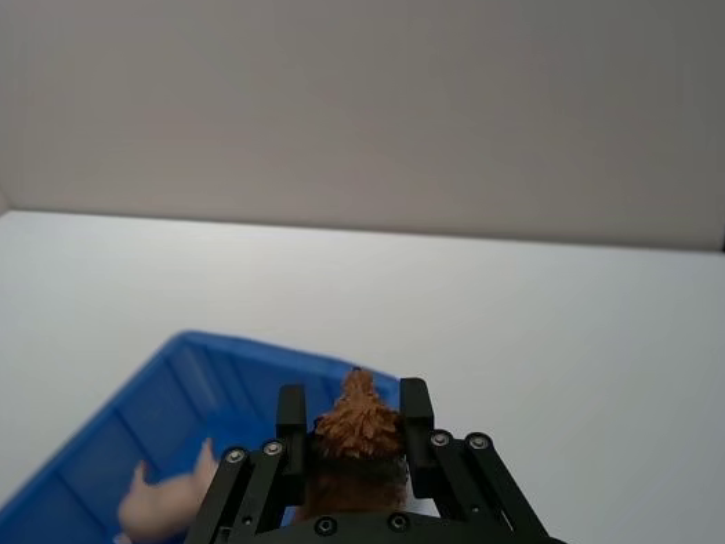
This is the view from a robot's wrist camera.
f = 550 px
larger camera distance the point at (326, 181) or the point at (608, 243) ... The point at (326, 181).
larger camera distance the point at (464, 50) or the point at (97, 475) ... The point at (464, 50).
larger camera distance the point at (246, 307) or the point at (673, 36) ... The point at (246, 307).
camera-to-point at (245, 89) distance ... 53.6 cm.
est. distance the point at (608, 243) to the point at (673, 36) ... 17.2 cm.
